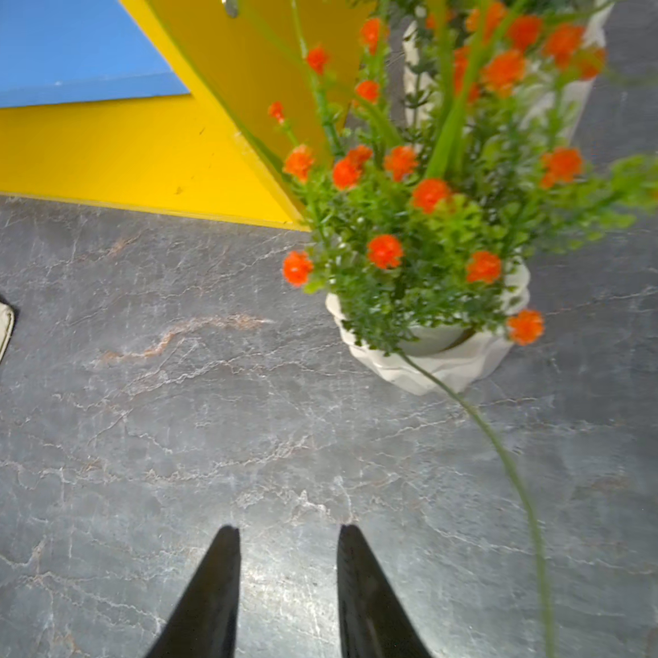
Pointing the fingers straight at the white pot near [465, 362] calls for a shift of 7.1 cm right and 0.9 cm up.
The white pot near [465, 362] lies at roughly 15.4 cm from the camera.
